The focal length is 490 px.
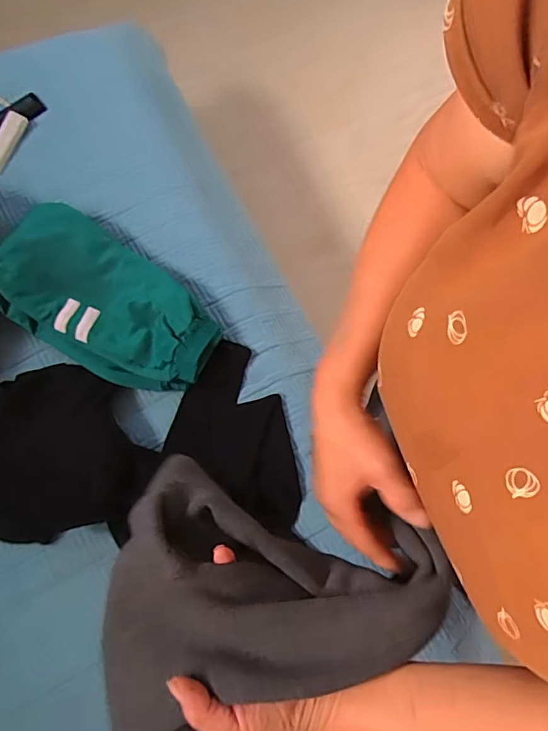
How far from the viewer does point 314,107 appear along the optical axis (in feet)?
5.426

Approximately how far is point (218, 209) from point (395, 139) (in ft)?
3.103

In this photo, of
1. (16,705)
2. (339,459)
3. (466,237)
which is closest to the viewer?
(466,237)

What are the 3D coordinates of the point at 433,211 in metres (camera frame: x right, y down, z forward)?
(0.117, -0.112, 0.373)

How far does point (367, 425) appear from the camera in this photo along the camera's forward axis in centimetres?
38.0

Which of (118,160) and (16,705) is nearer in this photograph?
(16,705)

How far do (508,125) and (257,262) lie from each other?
0.811 m

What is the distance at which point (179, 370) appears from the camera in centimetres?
84.0

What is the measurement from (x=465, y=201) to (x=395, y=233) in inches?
2.08

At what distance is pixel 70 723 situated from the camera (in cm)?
75.6

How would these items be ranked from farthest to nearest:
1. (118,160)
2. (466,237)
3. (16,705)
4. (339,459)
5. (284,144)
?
(284,144)
(118,160)
(16,705)
(339,459)
(466,237)

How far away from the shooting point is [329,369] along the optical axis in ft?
1.312

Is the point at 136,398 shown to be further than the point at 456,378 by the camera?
Yes

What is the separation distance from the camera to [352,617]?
13.96 inches

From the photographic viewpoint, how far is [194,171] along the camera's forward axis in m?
1.116

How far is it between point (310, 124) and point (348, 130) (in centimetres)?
13.1

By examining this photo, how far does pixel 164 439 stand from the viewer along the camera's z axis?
2.797 ft

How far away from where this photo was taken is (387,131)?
1742mm

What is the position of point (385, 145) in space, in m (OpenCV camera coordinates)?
(0.374, -0.740, 1.729)

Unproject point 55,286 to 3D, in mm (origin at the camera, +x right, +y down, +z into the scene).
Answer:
(-386, -137, 870)

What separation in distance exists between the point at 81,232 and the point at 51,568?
1.903 feet

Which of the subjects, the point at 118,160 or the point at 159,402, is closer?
the point at 159,402

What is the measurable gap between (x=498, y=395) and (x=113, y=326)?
0.740m
